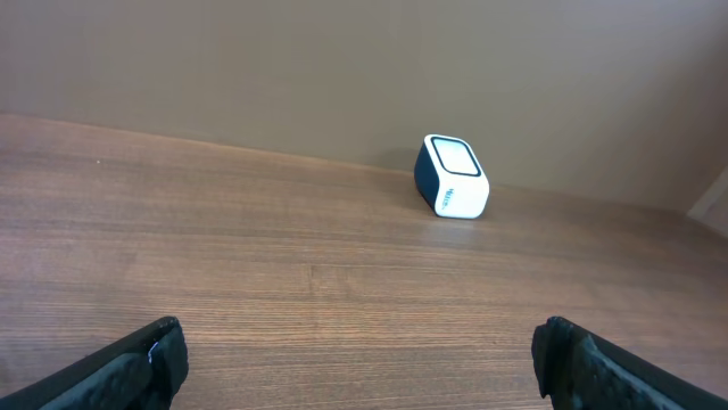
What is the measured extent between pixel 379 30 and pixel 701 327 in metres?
0.592

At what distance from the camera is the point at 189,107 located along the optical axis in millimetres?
550

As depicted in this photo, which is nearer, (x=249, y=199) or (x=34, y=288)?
(x=34, y=288)

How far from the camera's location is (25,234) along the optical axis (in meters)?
0.328

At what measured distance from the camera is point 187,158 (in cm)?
51.7

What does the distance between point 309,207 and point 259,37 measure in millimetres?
254

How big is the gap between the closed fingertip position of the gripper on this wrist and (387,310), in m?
0.274

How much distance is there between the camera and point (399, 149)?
2.153 feet

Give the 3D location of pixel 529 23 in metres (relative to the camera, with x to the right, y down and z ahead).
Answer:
(0.260, -0.288, 0.579)

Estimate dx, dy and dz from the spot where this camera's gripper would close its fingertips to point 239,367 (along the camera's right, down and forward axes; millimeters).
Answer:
(-92, 85, 176)

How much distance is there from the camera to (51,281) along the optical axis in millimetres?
292

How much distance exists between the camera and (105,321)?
0.902 ft

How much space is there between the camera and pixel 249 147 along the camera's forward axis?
23.60 inches

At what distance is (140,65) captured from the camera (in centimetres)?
50.8

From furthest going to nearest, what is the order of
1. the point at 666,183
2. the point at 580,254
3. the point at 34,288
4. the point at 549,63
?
the point at 666,183 → the point at 549,63 → the point at 580,254 → the point at 34,288

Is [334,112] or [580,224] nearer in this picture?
[334,112]

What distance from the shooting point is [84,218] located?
0.364 m

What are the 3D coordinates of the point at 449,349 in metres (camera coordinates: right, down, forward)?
(0.077, 0.131, 0.337)

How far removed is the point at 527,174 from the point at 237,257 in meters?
0.599

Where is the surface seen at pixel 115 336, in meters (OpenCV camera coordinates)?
(-0.182, 0.095, 0.266)

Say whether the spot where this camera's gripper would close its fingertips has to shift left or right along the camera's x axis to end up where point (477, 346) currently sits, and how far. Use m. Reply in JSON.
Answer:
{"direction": "right", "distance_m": 0.107}

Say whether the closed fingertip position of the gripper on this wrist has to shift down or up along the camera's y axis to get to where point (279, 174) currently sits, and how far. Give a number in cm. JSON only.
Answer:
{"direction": "up", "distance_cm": 7.9}

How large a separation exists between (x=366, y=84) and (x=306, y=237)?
28.4 cm

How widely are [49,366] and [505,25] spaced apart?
66.6 centimetres

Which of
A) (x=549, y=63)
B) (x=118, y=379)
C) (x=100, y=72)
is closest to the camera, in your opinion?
(x=118, y=379)

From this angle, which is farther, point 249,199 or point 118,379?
point 249,199

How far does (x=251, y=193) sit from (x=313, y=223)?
9.6 centimetres
